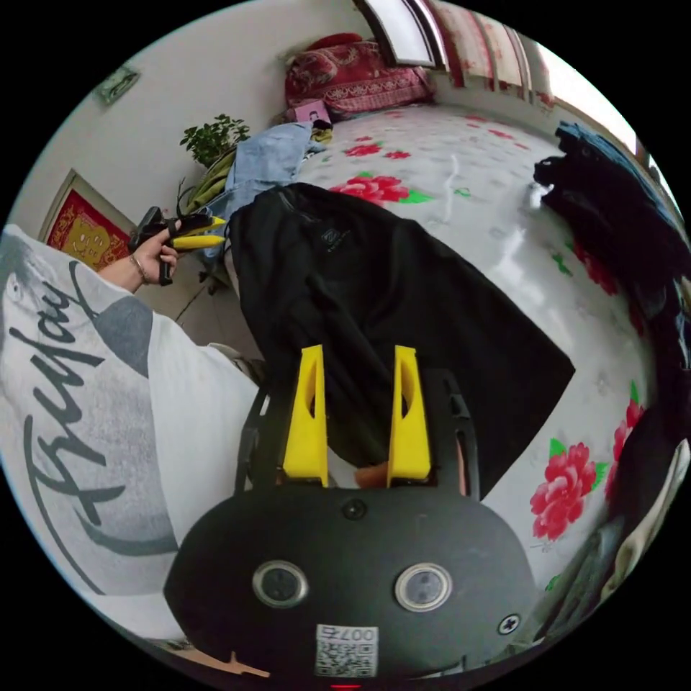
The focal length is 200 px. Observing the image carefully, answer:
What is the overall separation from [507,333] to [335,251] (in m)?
0.289

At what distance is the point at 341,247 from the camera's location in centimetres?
31.5

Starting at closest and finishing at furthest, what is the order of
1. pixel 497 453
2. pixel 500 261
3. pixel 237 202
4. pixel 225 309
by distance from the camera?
pixel 497 453 < pixel 500 261 < pixel 237 202 < pixel 225 309

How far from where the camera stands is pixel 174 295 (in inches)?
69.41

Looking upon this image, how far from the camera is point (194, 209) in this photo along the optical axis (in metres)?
0.486

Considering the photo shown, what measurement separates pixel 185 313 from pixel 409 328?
7.661 feet

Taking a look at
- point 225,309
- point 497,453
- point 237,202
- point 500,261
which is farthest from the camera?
point 225,309

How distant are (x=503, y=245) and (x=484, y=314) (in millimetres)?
170

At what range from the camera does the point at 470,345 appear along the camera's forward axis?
0.221 m

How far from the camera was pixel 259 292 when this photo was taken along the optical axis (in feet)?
1.021

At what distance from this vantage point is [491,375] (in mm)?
204

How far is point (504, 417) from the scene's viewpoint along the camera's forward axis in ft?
0.612

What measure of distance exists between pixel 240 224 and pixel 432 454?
510 millimetres

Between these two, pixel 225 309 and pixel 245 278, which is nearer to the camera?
pixel 245 278

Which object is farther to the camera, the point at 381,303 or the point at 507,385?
the point at 381,303

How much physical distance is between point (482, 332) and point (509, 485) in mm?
193

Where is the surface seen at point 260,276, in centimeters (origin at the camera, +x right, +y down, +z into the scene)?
(-15.0, -13.5, 32.0)

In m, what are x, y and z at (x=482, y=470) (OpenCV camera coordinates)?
(0.153, 0.130, 0.176)

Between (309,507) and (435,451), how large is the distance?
4.5 cm

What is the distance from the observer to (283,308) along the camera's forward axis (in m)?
0.287

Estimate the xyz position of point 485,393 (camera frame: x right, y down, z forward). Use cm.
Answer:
(16.1, 4.5, 20.1)

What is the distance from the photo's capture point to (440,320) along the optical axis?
0.786 feet

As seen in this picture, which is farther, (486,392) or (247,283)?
(247,283)
